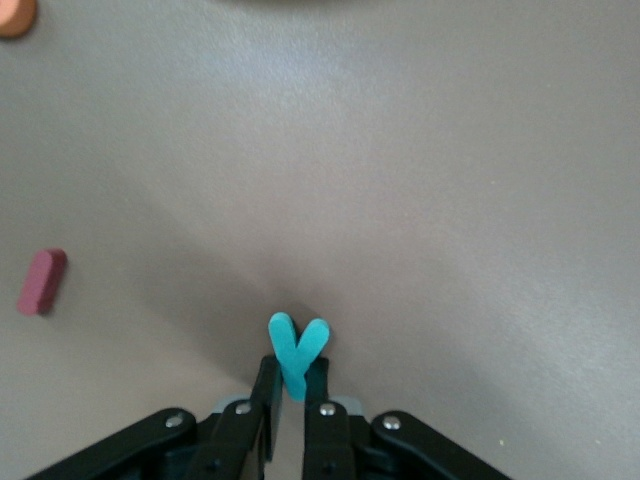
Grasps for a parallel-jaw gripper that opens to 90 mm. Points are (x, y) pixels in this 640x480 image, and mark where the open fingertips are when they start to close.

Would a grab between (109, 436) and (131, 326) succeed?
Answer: No

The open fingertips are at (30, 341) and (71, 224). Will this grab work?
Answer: Yes

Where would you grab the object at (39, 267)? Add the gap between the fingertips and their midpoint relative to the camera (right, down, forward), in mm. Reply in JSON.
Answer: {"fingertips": [[7, 266], [80, 295]], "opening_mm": 32, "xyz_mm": [-114, 16, 158]}

